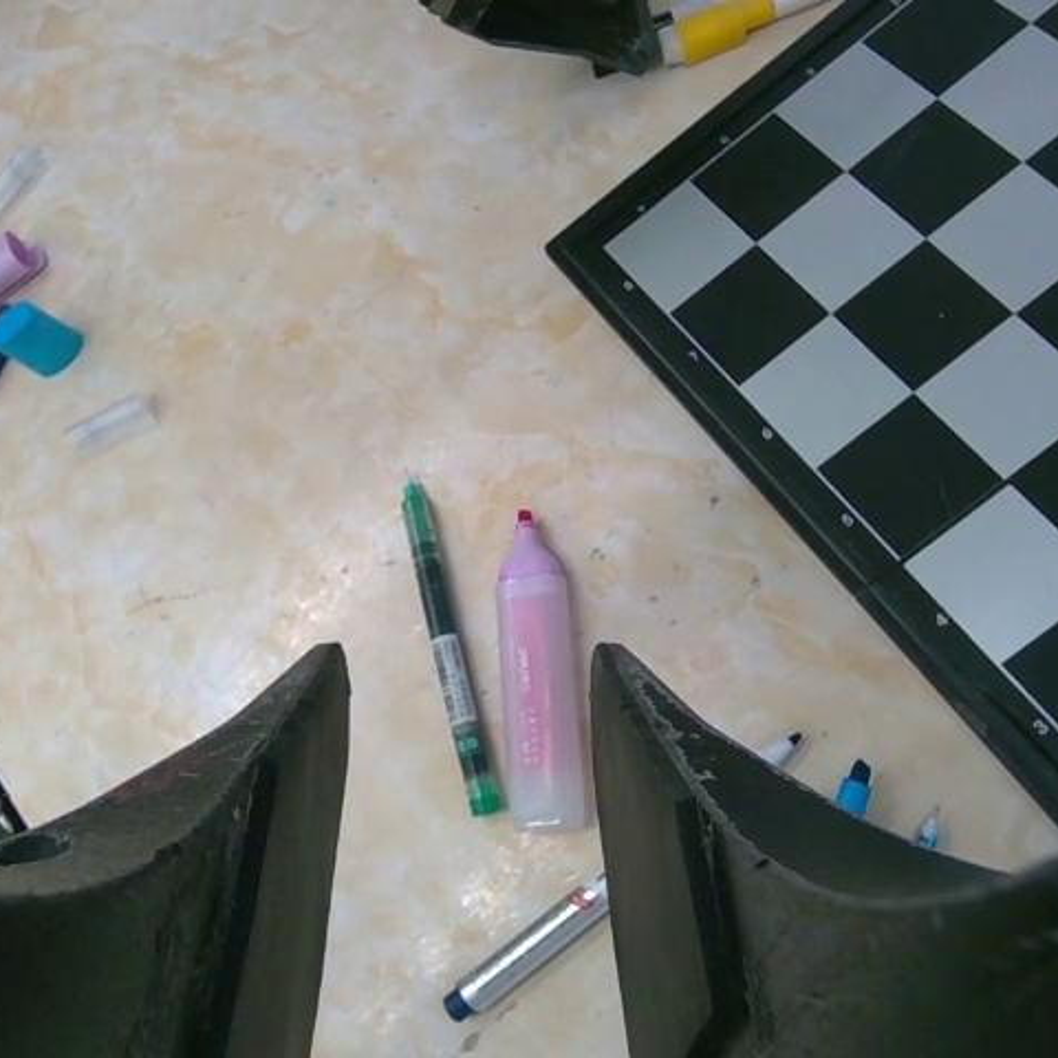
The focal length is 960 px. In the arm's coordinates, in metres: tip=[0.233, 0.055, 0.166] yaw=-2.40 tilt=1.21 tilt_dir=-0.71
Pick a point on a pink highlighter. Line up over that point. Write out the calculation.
Pink highlighter: pixel (545, 776)
Where the gripper would land: (635, 755)
Offset right in the picture ≈ -0.028 m
Offset up in the picture ≈ -0.005 m
Picture right, in the arm's axes = (cos(yaw), sin(yaw)) = (cos(-2.40), sin(-2.40)) = (-0.737, -0.675)
Picture up, in the arm's axes = (-sin(yaw), cos(yaw)) = (0.675, -0.737)
Move = offset right × picture right + offset up × picture up = -0.028 × (-0.737, -0.675) + (-0.005) × (0.675, -0.737) = (0.017, 0.023) m
New position = tip + move = (0.233, 0.055) + (0.017, 0.023) = (0.250, 0.078) m
Length of the move = √(0.017² + 0.023²) = 0.029 m
Lined up before the move (within 0.02 m)? 0.029 ≥ 0.02, so no
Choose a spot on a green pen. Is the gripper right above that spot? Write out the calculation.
Green pen: pixel (446, 649)
Where the gripper would land: (635, 755)
Offset right in the picture ≈ -0.062 m
Offset up in the picture ≈ 0.037 m
Picture right, in the arm's axes = (cos(yaw), sin(yaw)) = (cos(-2.40), sin(-2.40)) = (-0.737, -0.675)
Picture up, in the arm's axes = (-sin(yaw), cos(yaw)) = (0.675, -0.737)
Move = offset right × picture right + offset up × picture up = -0.062 × (-0.737, -0.675) + 0.037 × (0.675, -0.737) = (0.071, 0.015) m
New position = tip + move = (0.233, 0.055) + (0.071, 0.015) = (0.304, 0.070) m
Length of the move = √(0.071² + 0.015²) = 0.073 m
Lined up (within 0.02 m)? 0.073 ≥ 0.02, so no
